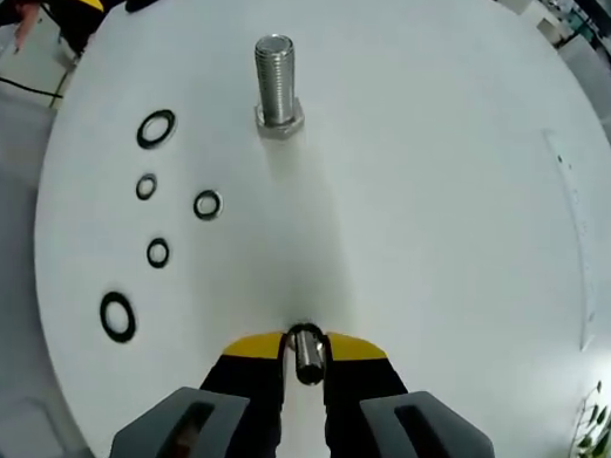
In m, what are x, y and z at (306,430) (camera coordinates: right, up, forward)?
(0.002, -0.125, 0.117)

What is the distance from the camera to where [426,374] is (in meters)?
0.127

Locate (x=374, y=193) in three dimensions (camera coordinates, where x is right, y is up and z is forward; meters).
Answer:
(0.042, 0.021, 0.148)

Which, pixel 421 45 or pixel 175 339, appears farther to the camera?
pixel 421 45

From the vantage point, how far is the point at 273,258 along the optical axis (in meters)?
0.137

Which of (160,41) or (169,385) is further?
(160,41)

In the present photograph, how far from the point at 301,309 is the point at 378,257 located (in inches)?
2.08

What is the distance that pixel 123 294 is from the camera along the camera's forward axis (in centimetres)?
12.6

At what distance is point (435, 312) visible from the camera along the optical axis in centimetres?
13.5

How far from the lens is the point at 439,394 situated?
0.405 ft

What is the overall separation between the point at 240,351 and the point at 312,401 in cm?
7.3

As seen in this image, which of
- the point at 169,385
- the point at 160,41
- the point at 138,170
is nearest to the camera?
the point at 169,385

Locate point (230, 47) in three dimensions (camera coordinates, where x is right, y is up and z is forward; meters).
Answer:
(-0.064, 0.161, 0.170)

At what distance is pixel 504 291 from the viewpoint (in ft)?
0.458

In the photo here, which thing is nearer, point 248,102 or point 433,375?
point 433,375

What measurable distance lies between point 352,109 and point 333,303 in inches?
5.11

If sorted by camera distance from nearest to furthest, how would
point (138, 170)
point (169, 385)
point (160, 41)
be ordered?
point (169, 385)
point (138, 170)
point (160, 41)

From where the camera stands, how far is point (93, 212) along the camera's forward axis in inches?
5.32

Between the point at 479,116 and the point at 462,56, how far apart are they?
0.319 ft

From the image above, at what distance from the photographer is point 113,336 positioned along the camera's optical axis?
119mm

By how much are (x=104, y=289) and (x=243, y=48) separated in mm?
221

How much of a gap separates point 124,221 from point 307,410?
0.168 metres

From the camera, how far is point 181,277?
0.432 feet
